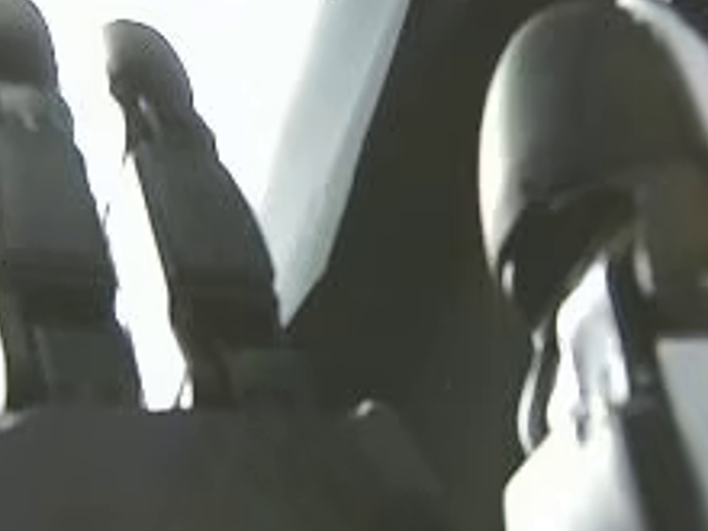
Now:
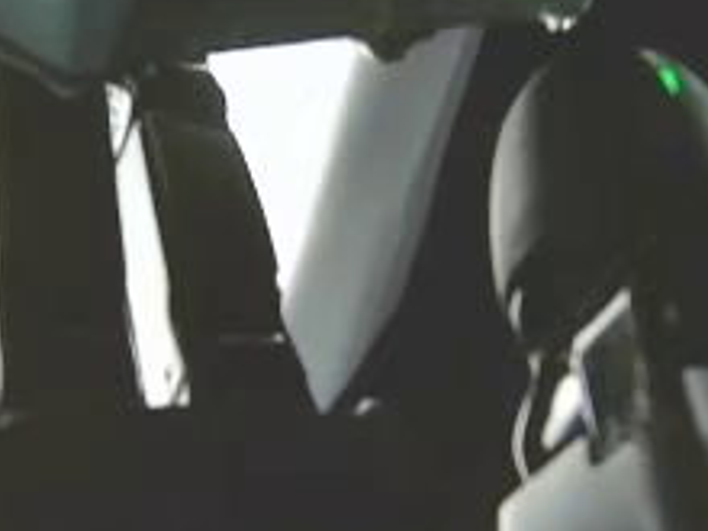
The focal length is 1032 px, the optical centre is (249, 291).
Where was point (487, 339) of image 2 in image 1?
[401, 301]
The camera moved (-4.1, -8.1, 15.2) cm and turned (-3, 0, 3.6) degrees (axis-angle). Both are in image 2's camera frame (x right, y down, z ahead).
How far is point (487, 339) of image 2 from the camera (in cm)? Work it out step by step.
Match in image 1: (401, 301)
Lens distortion: small
Without the rotation = (401, 301) rotated by (3, 0, -3.6) degrees = (400, 237)
Parallax in y = 237 - 339 = -102 px
Pixels from centre = 237 - 291 = -54 px
Depth = (focal length × move down - pixels from centre × move ahead) / parallax = (1032 × (-8.1) - (-54) × 15.2) / (-102) = (-8359.2 - (-820.8)) / (-102) = -7538.4 / (-102) = 73.9 cm
